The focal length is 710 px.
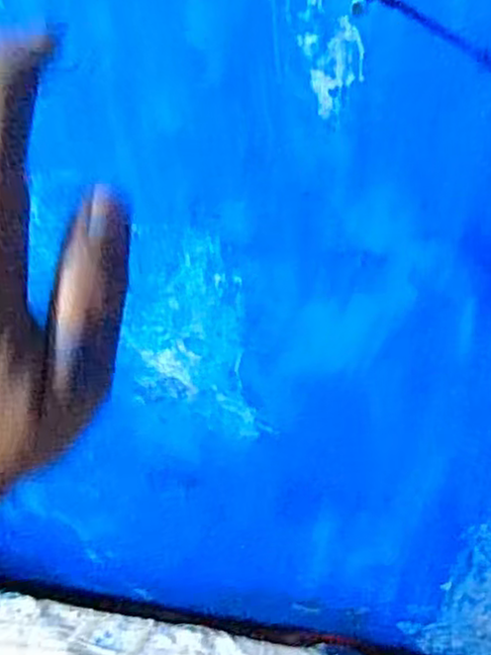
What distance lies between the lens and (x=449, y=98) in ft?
1.139

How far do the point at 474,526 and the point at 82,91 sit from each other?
429 mm

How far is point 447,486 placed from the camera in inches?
21.67

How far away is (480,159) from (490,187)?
0.055 ft

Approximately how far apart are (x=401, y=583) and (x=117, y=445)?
1.001 feet

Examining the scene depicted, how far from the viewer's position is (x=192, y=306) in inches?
18.91

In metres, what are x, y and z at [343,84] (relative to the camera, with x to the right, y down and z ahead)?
(0.049, -0.115, 0.359)

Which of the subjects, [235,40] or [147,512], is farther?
[147,512]

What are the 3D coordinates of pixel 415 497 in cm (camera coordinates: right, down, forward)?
(14.3, 14.3, 57.5)

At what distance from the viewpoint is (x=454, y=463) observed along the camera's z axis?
0.532 meters

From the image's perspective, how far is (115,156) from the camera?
424 millimetres

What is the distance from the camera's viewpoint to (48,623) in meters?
0.686

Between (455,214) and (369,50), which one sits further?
(455,214)

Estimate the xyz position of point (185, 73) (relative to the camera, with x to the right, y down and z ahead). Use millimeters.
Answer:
(-28, -126, 386)

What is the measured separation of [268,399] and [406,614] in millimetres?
325

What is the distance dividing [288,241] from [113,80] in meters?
0.123

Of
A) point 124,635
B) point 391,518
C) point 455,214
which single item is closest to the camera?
point 455,214

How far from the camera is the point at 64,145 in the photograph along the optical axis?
42.6cm

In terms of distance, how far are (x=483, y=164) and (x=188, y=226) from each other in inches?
6.80

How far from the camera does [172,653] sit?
654 millimetres

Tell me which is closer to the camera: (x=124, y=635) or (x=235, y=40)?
(x=235, y=40)

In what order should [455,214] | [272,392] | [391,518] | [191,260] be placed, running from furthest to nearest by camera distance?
1. [391,518]
2. [272,392]
3. [191,260]
4. [455,214]

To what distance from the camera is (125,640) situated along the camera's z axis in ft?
2.192
